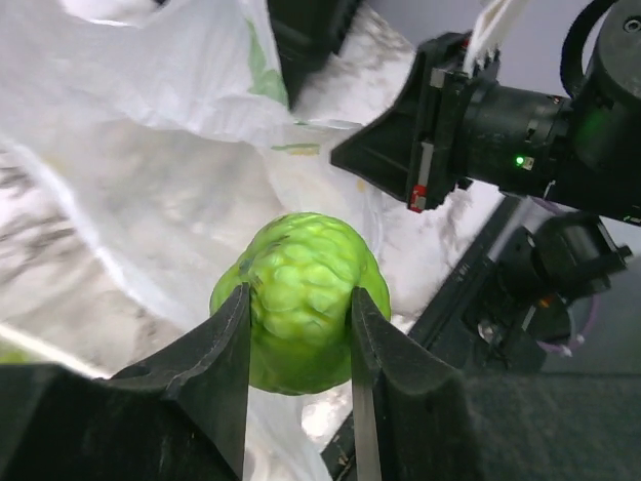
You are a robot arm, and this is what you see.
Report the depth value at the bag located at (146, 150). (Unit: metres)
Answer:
0.425 m
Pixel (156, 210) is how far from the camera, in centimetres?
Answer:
39.9 cm
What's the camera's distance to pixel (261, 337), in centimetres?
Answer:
13.2 cm
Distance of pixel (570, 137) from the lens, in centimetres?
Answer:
19.1 cm
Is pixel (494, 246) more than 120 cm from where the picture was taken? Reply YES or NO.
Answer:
NO
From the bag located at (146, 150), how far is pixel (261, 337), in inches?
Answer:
14.1 in
